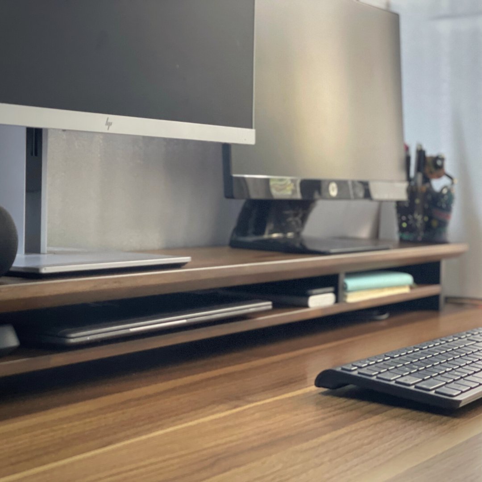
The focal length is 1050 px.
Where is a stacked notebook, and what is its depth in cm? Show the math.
Position in the image: (375, 284)
Endpoints: (343, 288), (413, 280)
Size in the image = sqrt((413 - 343)**2 + (288 - 280)**2) = 70 px
Physical size ~ 10.3 cm
Depth = focal length * physical size / size in the image = 1050 * 10.3 / 70 = 154.5 cm
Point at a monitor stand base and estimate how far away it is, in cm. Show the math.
Position in the image: (288, 229)
Endpoints: (238, 221), (391, 247)
Size in the image = sqrt((391 - 238)**2 + (247 - 221)**2) = 155 px
Physical size ~ 23.5 cm
Depth = focal length * physical size / size in the image = 1050 * 23.5 / 155 = 159.2 cm
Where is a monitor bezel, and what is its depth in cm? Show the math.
Position in the image: (306, 186)
Endpoints: (224, 180), (406, 194)
Size in the image = sqrt((406 - 224)**2 + (194 - 180)**2) = 183 px
Physical size ~ 27.0 cm
Depth = focal length * physical size / size in the image = 1050 * 27.0 / 183 = 154.9 cm
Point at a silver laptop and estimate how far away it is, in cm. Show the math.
Position in the image: (128, 317)
Endpoints: (17, 329), (269, 302)
Size in the image = sqrt((269 - 17)**2 + (329 - 302)**2) = 253 px
Physical size ~ 28.7 cm
Depth = focal length * physical size / size in the image = 1050 * 28.7 / 253 = 119.1 cm
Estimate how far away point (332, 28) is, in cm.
159.0
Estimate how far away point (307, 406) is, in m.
1.10
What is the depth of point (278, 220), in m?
1.60
